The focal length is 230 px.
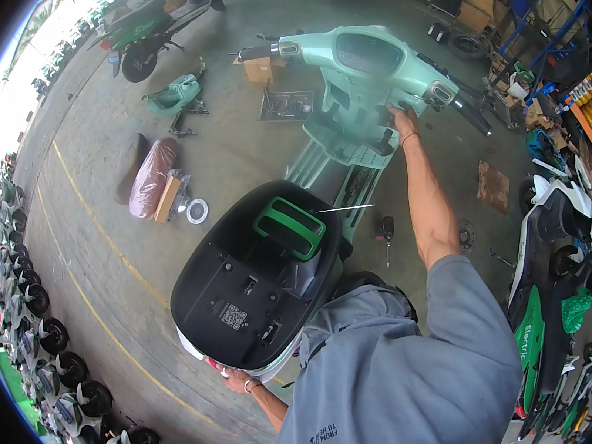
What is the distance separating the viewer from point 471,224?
1.089 metres

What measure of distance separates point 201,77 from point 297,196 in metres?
1.815

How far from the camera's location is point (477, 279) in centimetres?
21.8

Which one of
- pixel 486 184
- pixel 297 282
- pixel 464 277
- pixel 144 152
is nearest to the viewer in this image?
pixel 464 277

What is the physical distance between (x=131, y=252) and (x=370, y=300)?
179.7cm

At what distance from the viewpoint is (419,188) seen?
0.400 meters

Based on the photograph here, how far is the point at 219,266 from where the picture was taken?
1.428 ft

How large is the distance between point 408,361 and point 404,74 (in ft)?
1.702

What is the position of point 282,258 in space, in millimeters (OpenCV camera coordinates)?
(-34, 89, 554)

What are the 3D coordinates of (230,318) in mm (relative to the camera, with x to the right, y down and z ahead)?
(-124, 178, 384)

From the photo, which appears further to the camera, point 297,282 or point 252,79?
point 252,79

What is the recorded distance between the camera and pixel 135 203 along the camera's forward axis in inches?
55.68

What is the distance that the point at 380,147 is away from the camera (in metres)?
0.838

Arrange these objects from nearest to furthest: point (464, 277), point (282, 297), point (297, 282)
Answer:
point (464, 277) → point (282, 297) → point (297, 282)

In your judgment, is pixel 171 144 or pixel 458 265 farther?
pixel 171 144

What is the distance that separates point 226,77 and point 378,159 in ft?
5.282

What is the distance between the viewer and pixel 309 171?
108.3 centimetres

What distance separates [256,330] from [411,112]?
59.7cm

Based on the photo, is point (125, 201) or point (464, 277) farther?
point (125, 201)

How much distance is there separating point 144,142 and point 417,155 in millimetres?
2027

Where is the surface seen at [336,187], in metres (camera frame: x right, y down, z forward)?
(0.183, -0.157, 1.019)

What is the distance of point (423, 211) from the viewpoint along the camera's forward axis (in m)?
0.375

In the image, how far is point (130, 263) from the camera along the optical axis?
1479mm
